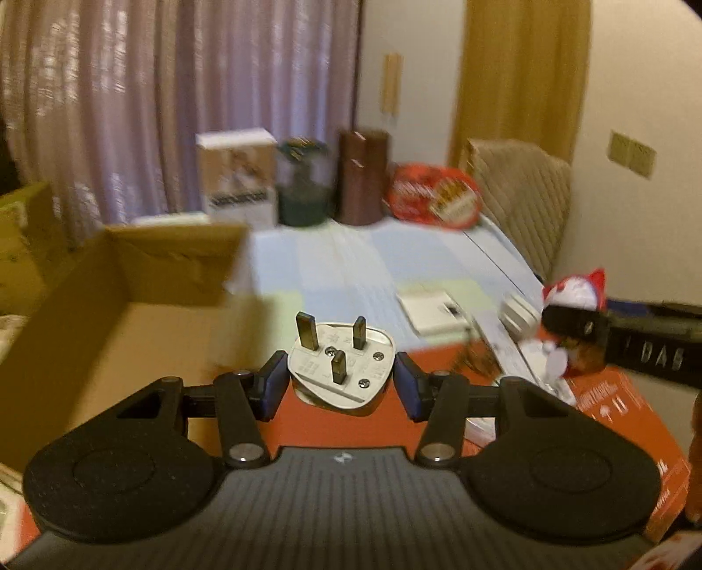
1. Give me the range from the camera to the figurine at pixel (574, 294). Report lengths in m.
0.15 m.
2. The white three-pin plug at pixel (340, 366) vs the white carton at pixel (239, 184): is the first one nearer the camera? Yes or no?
Yes.
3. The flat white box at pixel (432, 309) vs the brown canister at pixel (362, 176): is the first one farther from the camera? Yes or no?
No.
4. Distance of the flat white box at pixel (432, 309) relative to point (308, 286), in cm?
19 cm.
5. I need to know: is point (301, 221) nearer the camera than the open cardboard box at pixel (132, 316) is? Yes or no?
No.
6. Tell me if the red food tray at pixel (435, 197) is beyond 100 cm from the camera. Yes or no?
No.
